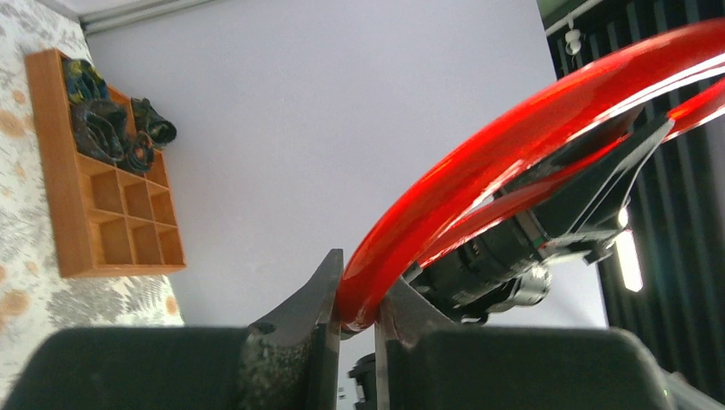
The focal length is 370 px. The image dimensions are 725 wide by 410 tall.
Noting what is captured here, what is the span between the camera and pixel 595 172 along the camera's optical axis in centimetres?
20.0

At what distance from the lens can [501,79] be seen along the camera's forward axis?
84.3cm

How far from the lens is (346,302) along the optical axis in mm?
98

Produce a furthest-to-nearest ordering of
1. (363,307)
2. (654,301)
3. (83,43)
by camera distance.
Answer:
1. (654,301)
2. (83,43)
3. (363,307)

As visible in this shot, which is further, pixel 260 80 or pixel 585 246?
pixel 260 80

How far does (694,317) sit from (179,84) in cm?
242.2

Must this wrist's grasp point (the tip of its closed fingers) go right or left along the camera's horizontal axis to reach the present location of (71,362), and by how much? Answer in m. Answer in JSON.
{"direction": "left", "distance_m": 0.023}

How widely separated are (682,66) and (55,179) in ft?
2.214

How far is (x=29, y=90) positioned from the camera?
0.540 meters

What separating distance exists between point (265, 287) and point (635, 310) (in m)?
2.294

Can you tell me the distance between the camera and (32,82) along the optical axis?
0.542 meters

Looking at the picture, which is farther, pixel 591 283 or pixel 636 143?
pixel 591 283

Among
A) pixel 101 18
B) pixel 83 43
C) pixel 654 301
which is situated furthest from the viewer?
pixel 654 301

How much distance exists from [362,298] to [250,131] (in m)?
0.790

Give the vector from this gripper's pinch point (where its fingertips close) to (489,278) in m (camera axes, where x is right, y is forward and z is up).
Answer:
(0.100, 0.138, -0.036)

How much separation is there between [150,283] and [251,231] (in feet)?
0.745

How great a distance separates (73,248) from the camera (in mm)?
505

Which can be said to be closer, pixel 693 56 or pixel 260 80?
pixel 693 56

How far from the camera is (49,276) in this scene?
0.483 metres

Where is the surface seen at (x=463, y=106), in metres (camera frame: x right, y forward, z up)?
(0.229, 0.843, 0.236)

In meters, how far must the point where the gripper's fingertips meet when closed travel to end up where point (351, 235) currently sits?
0.707

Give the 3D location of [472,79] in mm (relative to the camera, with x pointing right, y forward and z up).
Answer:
(248, 839, 296)

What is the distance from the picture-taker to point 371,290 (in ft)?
0.308

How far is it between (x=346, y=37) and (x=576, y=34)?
1.808 metres

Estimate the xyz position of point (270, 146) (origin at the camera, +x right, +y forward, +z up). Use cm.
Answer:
(-21.0, 82.4, 14.0)

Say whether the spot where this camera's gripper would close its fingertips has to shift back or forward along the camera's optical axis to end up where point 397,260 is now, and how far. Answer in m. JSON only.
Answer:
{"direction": "back", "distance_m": 0.061}

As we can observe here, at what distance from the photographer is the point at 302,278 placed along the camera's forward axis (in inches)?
33.73
